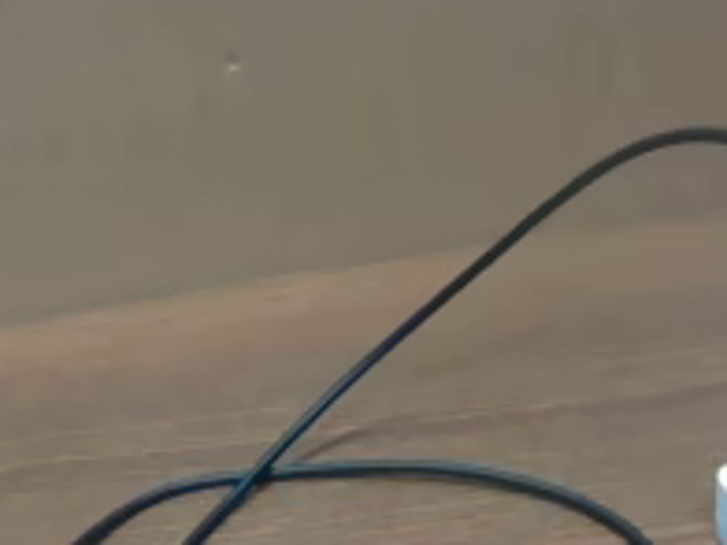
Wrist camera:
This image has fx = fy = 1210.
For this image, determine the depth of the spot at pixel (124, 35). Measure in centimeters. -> Around 58.8 cm.
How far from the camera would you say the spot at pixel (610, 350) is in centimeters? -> Around 53.3 cm.
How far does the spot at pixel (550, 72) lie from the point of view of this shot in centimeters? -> Around 62.6 cm.
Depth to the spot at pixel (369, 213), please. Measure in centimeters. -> Around 64.0 cm.
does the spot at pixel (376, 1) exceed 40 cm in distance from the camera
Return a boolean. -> True
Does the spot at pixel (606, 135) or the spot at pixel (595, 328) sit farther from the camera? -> The spot at pixel (606, 135).
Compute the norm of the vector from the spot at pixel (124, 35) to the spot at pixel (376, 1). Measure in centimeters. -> Around 12.2 cm.
